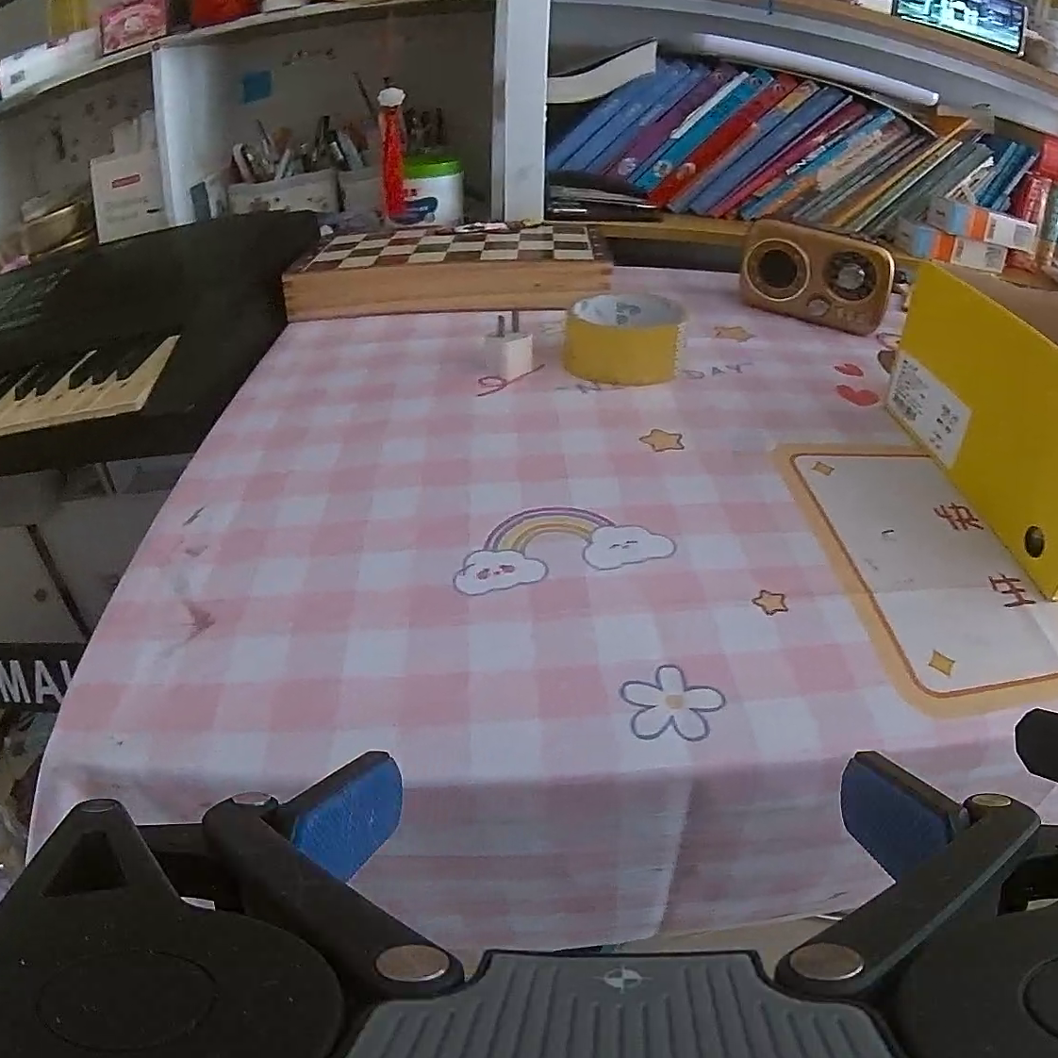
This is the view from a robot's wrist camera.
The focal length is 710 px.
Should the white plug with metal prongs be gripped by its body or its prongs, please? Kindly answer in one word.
Body
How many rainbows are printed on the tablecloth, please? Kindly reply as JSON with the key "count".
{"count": 1}
which one closer to camera, the yellow tape roll seen at (623, 338) or the whole checked tablecloth seen at (454, 491)?
The whole checked tablecloth
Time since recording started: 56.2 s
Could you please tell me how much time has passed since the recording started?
56.2 seconds
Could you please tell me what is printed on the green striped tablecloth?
The tablecloth is actually pink and white checked, with printed designs such as a rainbow, stars and a flower.
Grasp planning: width of the yellow tape roll seen at (623, 338), in inches? No need to be exact. Say it as you would aloud.
Three inches
